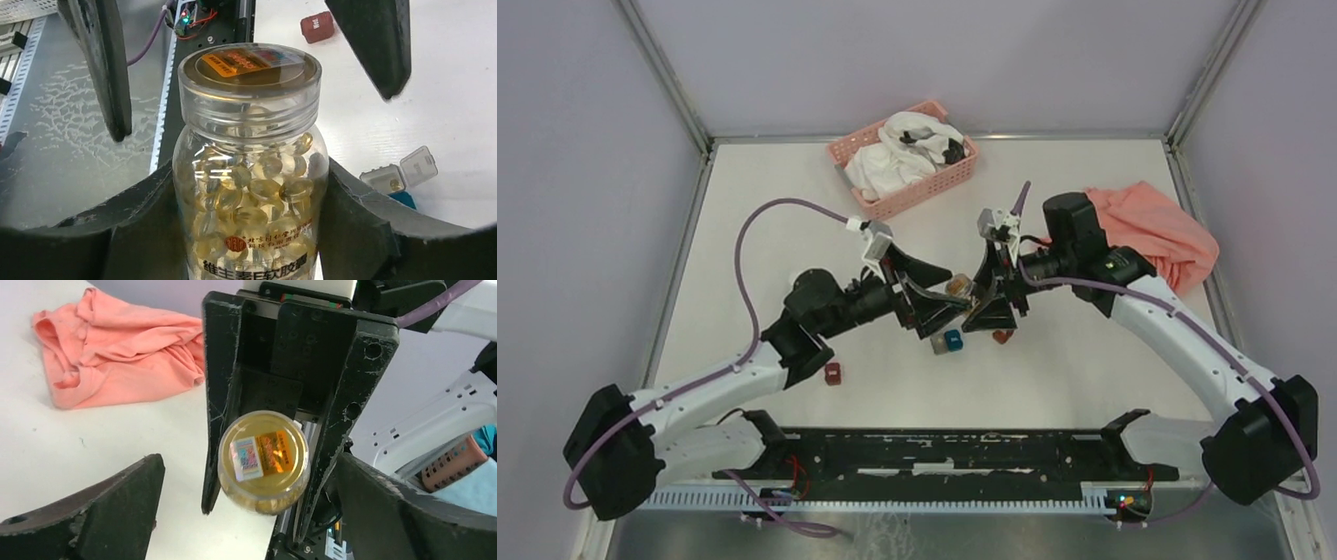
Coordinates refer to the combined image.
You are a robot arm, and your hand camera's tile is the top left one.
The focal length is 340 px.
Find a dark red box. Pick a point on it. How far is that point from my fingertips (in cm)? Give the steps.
Where the fingertips would meet: pixel (252, 156), depth ≈ 14.9 cm
Dark red box: pixel (317, 27), depth ≈ 41.6 cm
Ahead = object depth − fingertip depth = 41.6 − 14.9 = 26.7 cm
Right of the fingertips ≈ 7.6 cm
Down from the fingertips ≈ -12.8 cm
Total distance = √(ahead² + right² + down²) = √(26.7² + 7.6² + (-12.8)²) = 30.6 cm
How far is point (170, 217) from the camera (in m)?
0.103
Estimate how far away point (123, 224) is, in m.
0.071
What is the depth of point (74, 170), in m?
0.509
